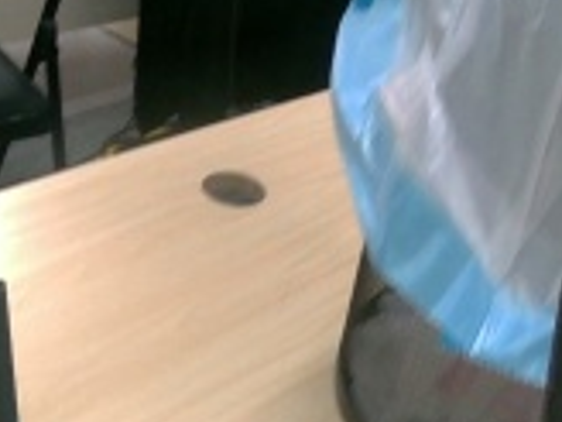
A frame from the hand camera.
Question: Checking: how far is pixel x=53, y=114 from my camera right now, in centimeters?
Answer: 117.9 cm.

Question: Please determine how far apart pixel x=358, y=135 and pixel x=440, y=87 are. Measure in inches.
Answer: 1.3 in.

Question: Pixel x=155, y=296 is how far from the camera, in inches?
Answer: 17.6 in.

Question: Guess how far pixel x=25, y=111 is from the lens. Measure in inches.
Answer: 44.8 in.

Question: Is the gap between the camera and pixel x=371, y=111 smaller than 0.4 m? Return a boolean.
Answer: True

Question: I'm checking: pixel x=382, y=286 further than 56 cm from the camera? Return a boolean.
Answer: False

